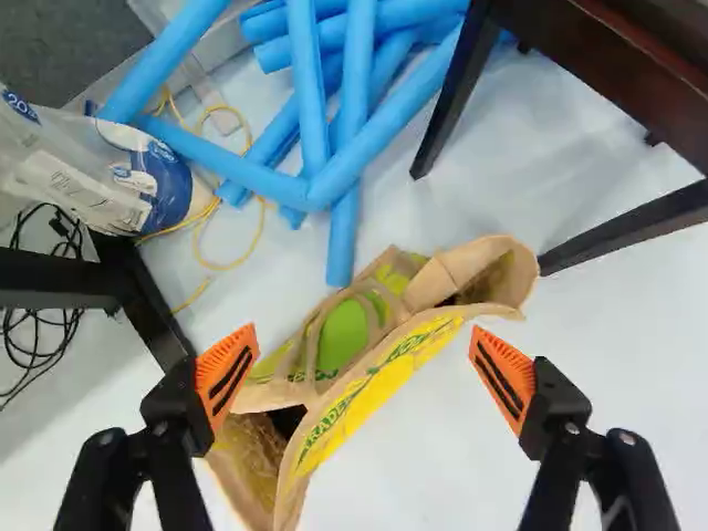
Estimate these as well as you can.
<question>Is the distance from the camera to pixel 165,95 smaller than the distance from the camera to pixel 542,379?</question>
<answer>no</answer>
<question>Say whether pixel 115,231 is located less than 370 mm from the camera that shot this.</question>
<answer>no</answer>
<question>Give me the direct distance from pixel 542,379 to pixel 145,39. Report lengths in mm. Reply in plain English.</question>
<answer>Estimated: 918 mm.</answer>
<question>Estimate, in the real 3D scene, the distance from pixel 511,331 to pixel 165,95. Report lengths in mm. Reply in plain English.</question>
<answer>Around 1017 mm, point to point.</answer>
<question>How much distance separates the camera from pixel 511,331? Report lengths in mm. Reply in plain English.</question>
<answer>Pixel 511,331 sits about 591 mm away.</answer>
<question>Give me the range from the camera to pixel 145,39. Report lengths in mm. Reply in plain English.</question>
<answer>I'd estimate 560 mm.</answer>
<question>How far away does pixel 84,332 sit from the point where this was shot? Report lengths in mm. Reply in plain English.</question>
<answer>I'd say 636 mm.</answer>
